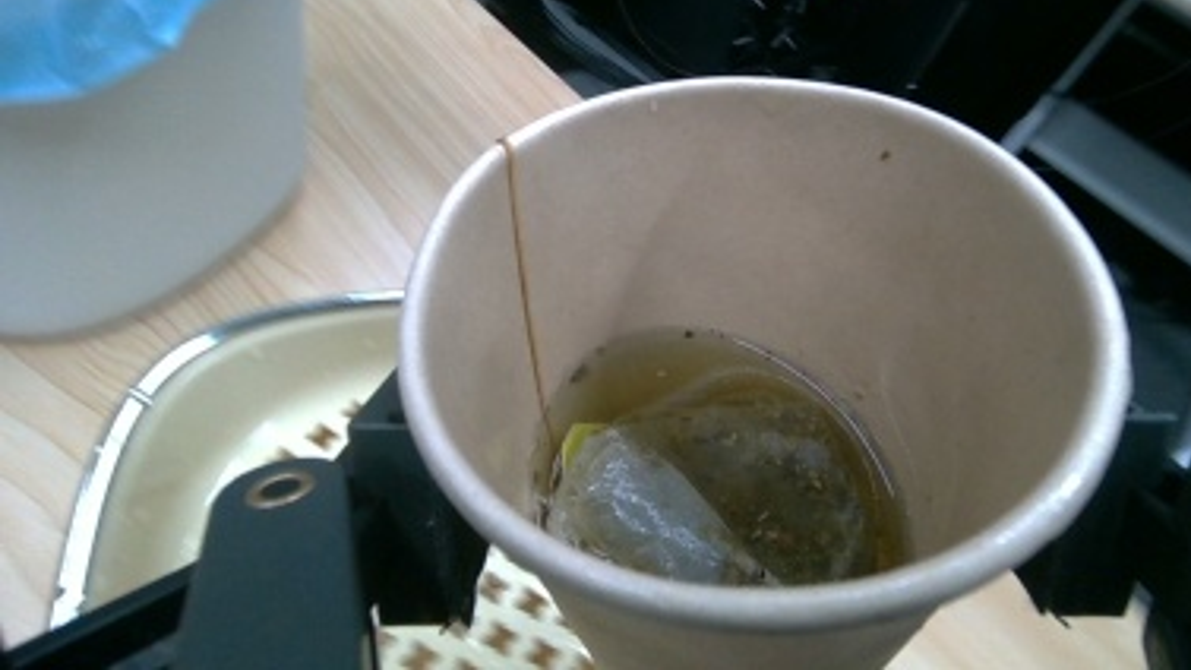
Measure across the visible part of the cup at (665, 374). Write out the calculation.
Actual size ≈ 6.4 cm
Opposite edges: (402, 374), (1129, 374)
Size in the image = 1129 - 402 = 727 px
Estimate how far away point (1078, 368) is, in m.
0.064
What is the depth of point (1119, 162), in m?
1.641
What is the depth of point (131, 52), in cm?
19.3
